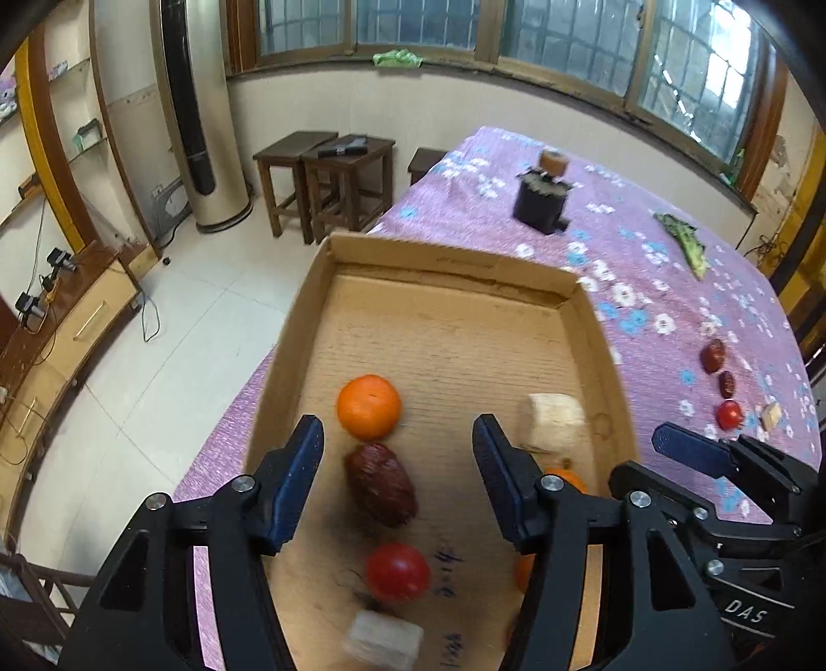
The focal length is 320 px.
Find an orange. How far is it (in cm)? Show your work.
Location: (369, 407)
Endpoints: (345, 384), (392, 431)
Apparent span = sqrt((392 - 345)^2 + (431 - 384)^2) = 66 px
Physical span ≈ 3.4 cm
Distance = focal length * physical span / apparent span = 320 * 3.4 / 66 = 16.5 cm
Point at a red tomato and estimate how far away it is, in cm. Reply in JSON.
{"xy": [397, 572], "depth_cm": 10.3}
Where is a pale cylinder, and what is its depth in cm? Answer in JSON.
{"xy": [551, 421], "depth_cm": 15.2}
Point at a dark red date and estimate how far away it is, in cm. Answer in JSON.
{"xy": [382, 483], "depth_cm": 13.3}
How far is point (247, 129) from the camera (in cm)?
141.4
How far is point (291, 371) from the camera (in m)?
0.169
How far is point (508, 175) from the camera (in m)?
0.414
